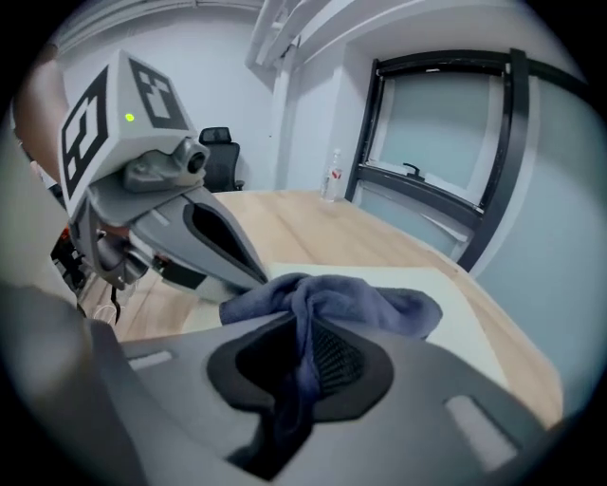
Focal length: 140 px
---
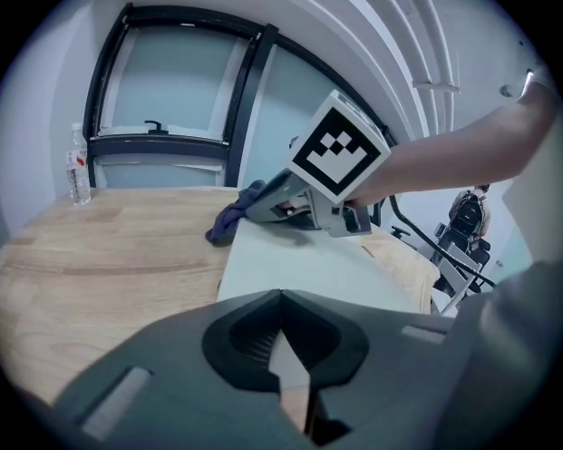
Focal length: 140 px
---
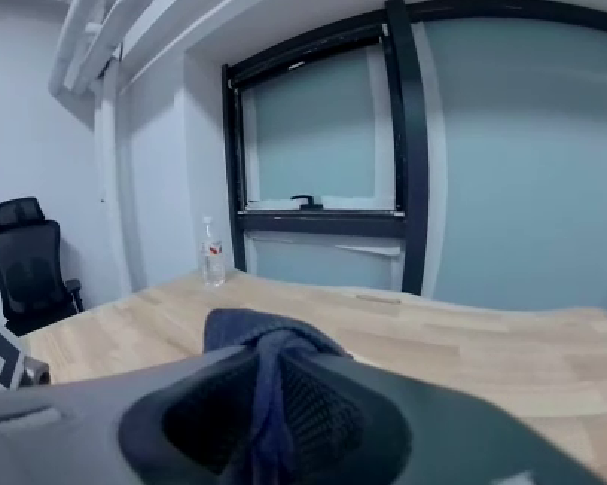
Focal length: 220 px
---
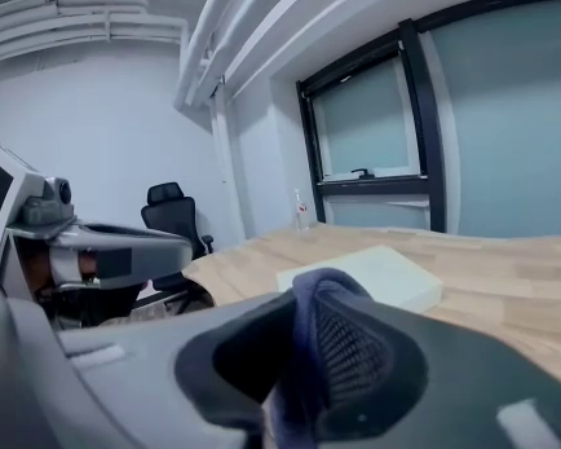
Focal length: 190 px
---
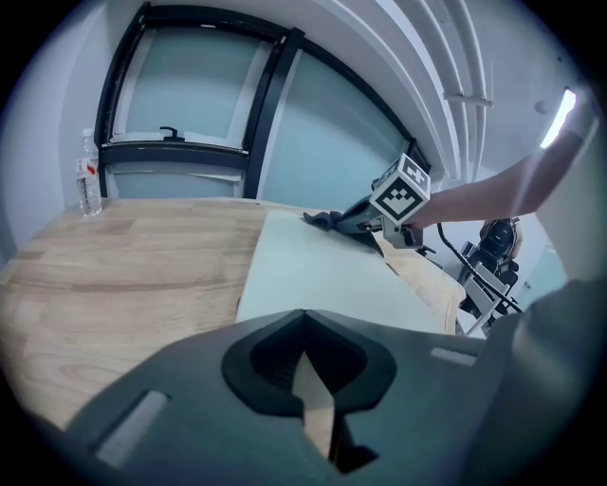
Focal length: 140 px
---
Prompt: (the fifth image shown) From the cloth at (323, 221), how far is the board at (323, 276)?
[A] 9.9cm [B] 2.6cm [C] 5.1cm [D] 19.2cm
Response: [D] 19.2cm

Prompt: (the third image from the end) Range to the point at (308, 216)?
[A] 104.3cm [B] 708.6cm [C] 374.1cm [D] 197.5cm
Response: [A] 104.3cm

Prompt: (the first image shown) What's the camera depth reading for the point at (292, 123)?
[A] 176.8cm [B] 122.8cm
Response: [B] 122.8cm

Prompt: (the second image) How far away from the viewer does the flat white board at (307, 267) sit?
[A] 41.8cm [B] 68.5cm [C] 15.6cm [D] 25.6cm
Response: [C] 15.6cm

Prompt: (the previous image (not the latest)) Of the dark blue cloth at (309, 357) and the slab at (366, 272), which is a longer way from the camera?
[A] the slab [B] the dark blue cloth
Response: [A] the slab

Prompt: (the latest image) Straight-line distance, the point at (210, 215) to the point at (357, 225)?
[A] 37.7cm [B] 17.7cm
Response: [A] 37.7cm

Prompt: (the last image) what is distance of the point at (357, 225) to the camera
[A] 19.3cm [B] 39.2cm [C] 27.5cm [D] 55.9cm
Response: [C] 27.5cm

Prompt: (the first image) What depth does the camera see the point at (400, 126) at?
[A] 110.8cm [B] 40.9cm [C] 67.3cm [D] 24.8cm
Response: [C] 67.3cm

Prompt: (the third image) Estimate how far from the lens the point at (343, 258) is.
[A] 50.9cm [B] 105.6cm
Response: [B] 105.6cm

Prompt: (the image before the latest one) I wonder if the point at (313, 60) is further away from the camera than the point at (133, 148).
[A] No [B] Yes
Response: [A] No

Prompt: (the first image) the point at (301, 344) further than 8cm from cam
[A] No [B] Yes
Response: [B] Yes

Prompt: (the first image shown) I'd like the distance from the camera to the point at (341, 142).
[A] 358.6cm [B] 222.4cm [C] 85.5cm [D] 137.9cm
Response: [C] 85.5cm

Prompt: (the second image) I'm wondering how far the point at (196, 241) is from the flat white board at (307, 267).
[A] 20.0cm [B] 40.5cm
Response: [A] 20.0cm

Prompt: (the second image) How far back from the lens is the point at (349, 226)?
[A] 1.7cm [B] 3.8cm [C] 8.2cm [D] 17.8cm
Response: [D] 17.8cm

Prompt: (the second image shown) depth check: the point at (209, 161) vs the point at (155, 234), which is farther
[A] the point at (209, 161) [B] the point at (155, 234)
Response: [A] the point at (209, 161)

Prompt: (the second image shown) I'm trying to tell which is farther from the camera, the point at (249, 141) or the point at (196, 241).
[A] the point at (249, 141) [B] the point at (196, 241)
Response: [A] the point at (249, 141)

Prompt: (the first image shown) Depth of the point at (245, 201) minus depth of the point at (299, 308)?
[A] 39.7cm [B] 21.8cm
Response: [A] 39.7cm

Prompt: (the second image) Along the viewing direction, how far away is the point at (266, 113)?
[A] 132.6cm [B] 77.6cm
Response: [B] 77.6cm

